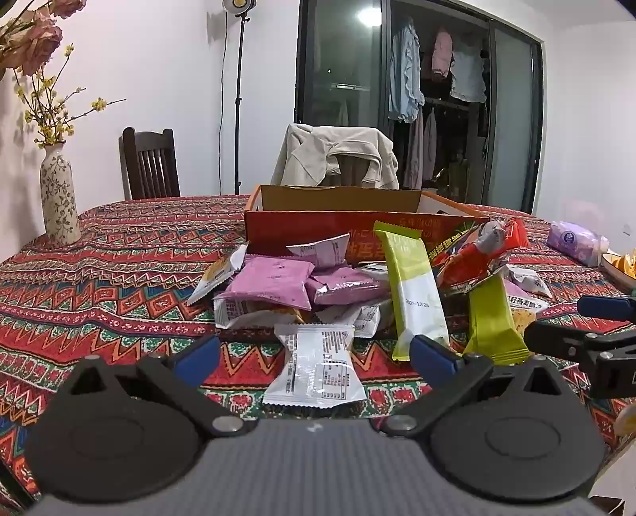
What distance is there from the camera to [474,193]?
342.8 centimetres

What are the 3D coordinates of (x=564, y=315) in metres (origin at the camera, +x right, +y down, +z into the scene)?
(0.302, 0.062, 0.262)

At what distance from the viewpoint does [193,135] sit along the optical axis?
1.364m

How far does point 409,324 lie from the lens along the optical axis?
0.695 ft

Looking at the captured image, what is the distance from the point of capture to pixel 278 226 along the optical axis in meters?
0.326

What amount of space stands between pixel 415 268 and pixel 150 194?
100.6 centimetres

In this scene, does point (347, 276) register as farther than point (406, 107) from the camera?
No

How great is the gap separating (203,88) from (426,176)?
269.2cm

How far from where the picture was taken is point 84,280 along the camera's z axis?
289 millimetres

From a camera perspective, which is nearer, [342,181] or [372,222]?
[372,222]

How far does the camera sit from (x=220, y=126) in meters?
1.684

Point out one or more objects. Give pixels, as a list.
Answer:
- open cardboard box [338,206]

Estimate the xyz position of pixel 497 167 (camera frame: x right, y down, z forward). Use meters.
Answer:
(1.623, -0.866, 2.197)

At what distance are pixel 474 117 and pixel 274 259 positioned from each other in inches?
166.06

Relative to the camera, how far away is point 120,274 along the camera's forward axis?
1.041 ft

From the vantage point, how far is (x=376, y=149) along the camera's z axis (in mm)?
1250

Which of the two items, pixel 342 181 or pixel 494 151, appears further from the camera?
pixel 494 151

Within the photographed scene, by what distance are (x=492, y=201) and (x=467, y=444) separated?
2856 mm
